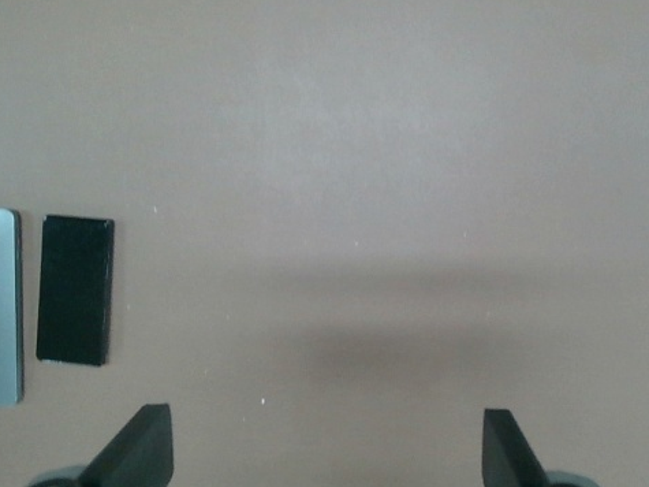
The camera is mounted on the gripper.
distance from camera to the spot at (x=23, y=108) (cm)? Approximately 56.5 cm.
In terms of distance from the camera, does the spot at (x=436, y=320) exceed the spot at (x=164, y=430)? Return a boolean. True
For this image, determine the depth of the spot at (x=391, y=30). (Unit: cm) Approximately 52.1 cm.
